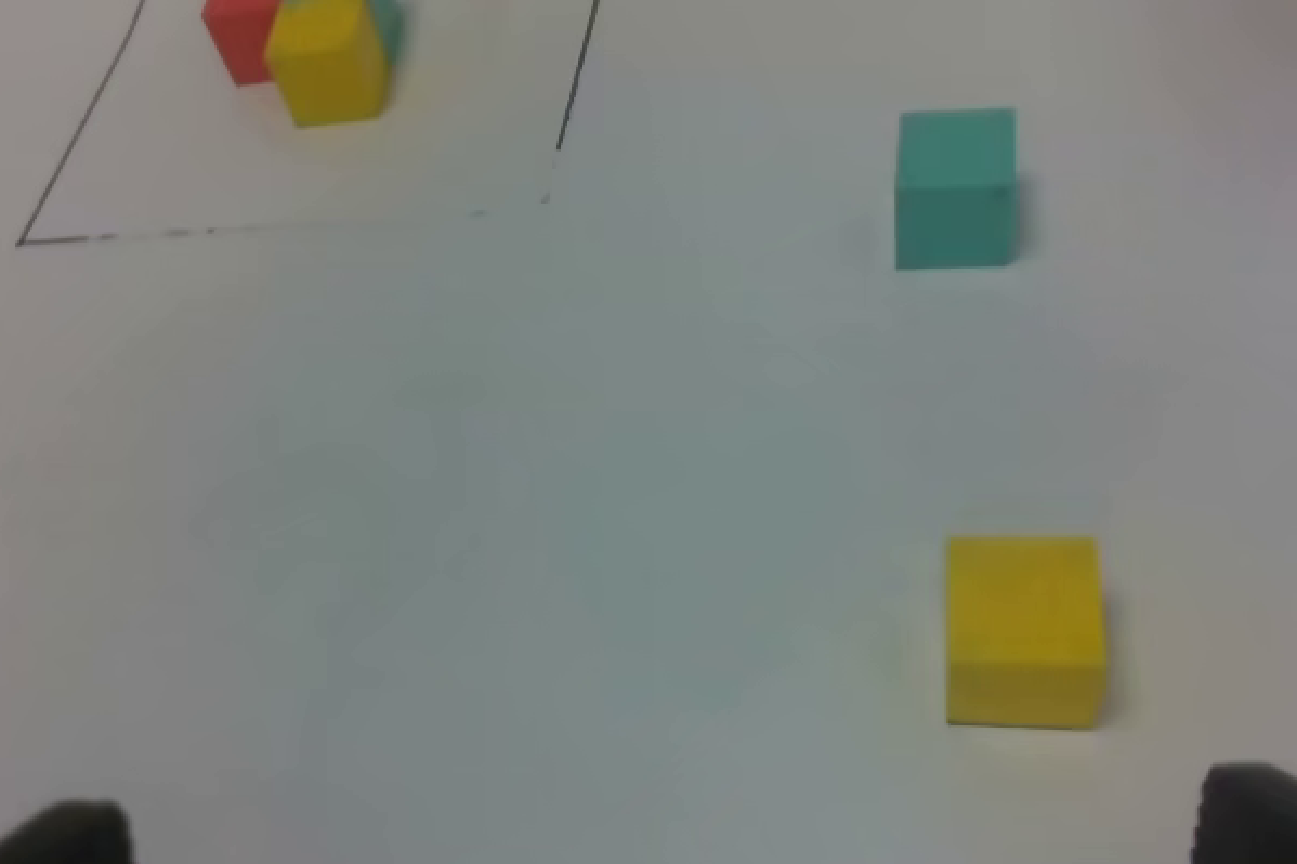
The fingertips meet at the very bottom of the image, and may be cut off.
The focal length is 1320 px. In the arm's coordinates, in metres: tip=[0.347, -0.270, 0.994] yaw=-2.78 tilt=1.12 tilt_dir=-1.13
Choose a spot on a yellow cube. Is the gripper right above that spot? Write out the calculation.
Yellow cube: pixel (1025, 629)
Going straight down, the gripper lands: below the picture
Offset right in the picture ≈ 0.086 m
Offset up in the picture ≈ 0.142 m
Picture right, in the arm's axes = (cos(yaw), sin(yaw)) = (cos(-2.78), sin(-2.78)) = (-0.935, -0.354)
Picture up, in the arm's axes = (-sin(yaw), cos(yaw)) = (0.354, -0.935)
Move = offset right * picture right + offset up * picture up = 0.086 * (-0.935, -0.354) + 0.142 * (0.354, -0.935) = (-0.030, -0.163) m
Target = tip + move = (0.347, -0.270) + (-0.030, -0.163) = (0.317, -0.433) m
Length of the move = sqrt((-0.030)^2 + (-0.163)^2) = 0.166 m
Lined up (within 0.02 m)? 0.166 >= 0.02, so no
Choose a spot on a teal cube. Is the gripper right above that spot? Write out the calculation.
Teal cube: pixel (955, 187)
Going straight down, the gripper lands: below the picture
Offset right in the picture ≈ 0.098 m
Offset up in the picture ≈ 0.309 m
Picture right, in the arm's axes = (cos(yaw), sin(yaw)) = (cos(-2.78), sin(-2.78)) = (-0.935, -0.354)
Picture up, in the arm's axes = (-sin(yaw), cos(yaw)) = (0.354, -0.935)
Move = offset right * picture right + offset up * picture up = 0.098 * (-0.935, -0.354) + 0.309 * (0.354, -0.935) = (0.018, -0.324) m
Target = tip + move = (0.347, -0.270) + (0.018, -0.324) = (0.365, -0.594) m
Length of the move = sqrt(0.018^2 + (-0.324)^2) = 0.324 m
Lined up (within 0.02 m)? 0.324 >= 0.02, so no
